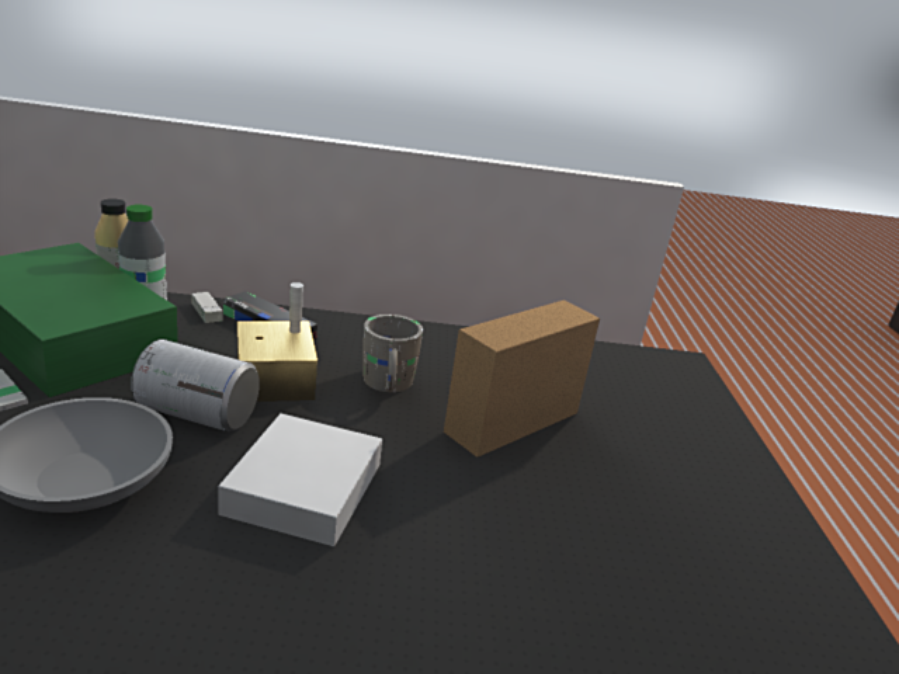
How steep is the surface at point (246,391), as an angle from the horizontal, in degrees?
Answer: 90
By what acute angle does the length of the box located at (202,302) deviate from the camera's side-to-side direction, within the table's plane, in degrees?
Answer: 57
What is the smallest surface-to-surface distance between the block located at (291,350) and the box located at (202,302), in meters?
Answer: 0.106
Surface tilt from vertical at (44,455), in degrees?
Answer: 63
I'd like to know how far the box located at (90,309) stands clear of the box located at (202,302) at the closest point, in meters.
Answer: 0.076
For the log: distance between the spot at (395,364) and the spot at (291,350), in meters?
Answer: 0.120
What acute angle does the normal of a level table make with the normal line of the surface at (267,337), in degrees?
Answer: 1
